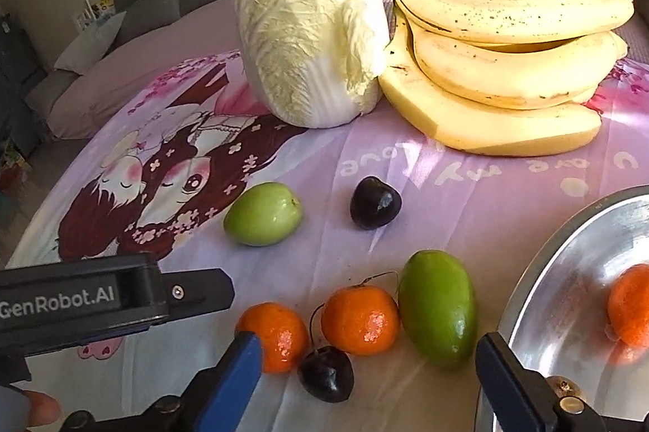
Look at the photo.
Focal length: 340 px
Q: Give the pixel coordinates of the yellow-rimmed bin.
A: No yellow-rimmed bin in view, so I can't say.
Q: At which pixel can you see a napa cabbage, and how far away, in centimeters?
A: (309,23), 17.2 cm
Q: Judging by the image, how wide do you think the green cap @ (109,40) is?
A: I'd need a view that shows the green cap, and this one doesn't.
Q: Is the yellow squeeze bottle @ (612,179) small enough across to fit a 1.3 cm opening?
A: I don't see the yellow squeeze bottle anywhere in the frame.
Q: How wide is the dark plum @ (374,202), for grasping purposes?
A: ~2.8 cm
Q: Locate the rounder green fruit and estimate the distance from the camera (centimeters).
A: (261,214), 20.1 cm
